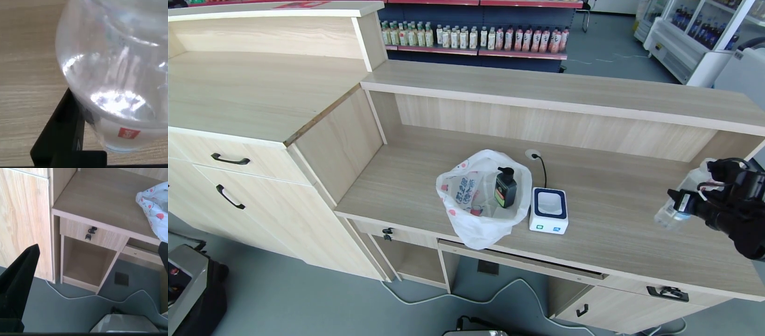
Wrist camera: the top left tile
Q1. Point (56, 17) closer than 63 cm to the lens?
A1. yes

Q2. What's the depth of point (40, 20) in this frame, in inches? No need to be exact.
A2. 12 in

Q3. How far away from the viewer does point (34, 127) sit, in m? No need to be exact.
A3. 0.25 m

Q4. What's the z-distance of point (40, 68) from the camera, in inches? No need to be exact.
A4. 11 in

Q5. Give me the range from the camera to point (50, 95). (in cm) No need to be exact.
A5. 26 cm

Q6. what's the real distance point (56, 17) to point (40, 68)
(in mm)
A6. 99 mm

